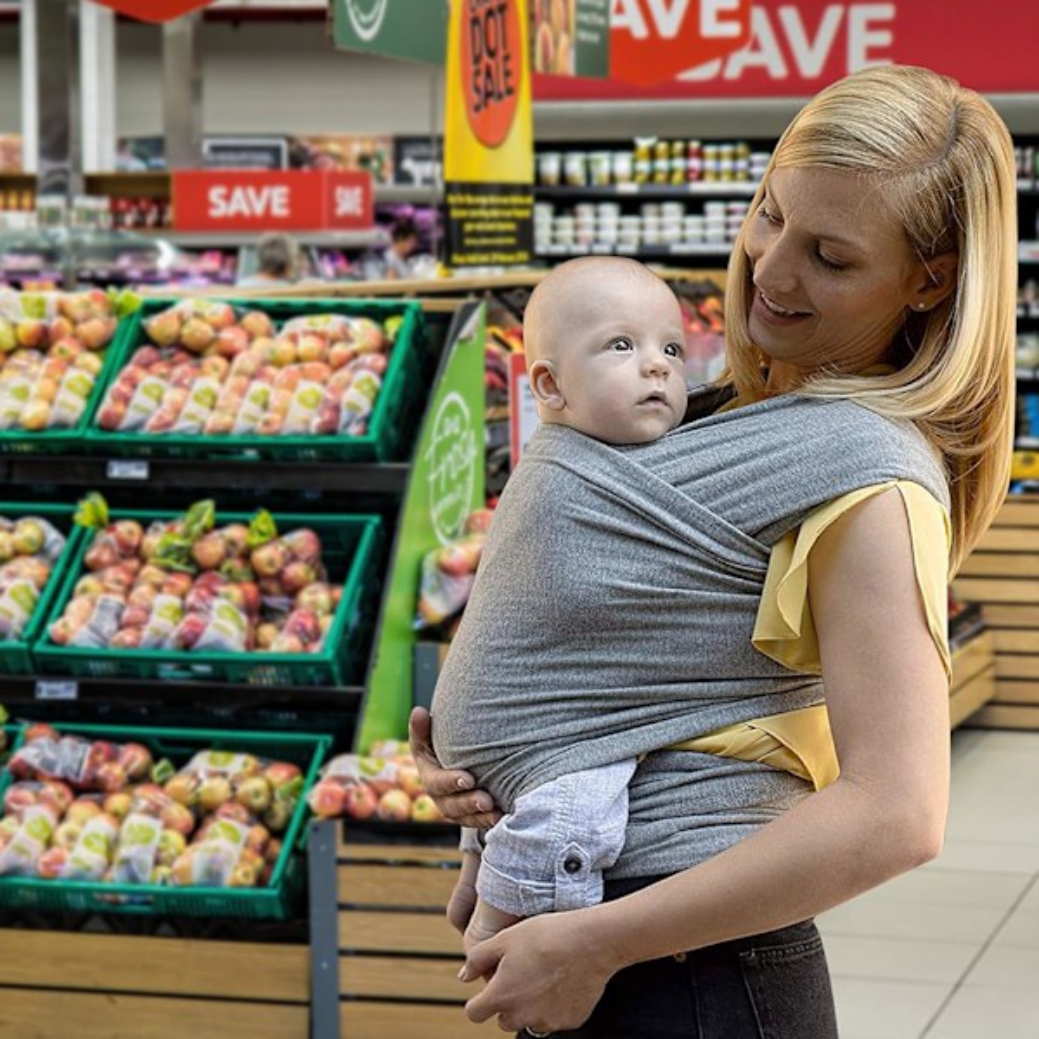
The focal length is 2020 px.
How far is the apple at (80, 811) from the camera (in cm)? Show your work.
Opposite edges: (66, 810), (100, 810)
Physical size ≈ 6.6 cm
Size in pixels = 100 - 66 = 34 px
Distance = focal length * physical size / size in pixels = 2020 * 6.6 / 34 = 392.1 cm
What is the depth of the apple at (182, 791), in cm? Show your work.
Opposite edges: (165, 783), (197, 802)
Physical size ≈ 7.3 cm
Size in pixels = sqrt((197 - 165)^2 + (802 - 783)^2) = 37 px
Distance = focal length * physical size / size in pixels = 2020 * 7.3 / 37 = 398.5 cm
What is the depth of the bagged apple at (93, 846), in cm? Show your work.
Opposite edges: (104, 812), (81, 880)
Physical size ≈ 13.6 cm
Size in pixels = sqrt((104 - 81)^2 + (880 - 812)^2) = 72 px
Distance = focal length * physical size / size in pixels = 2020 * 13.6 / 72 = 381.6 cm
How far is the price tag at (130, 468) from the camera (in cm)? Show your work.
Opposite edges: (106, 470), (149, 470)
Physical size ≈ 9.1 cm
Size in pixels = 149 - 106 = 43 px
Distance = focal length * physical size / size in pixels = 2020 * 9.1 / 43 = 427.5 cm
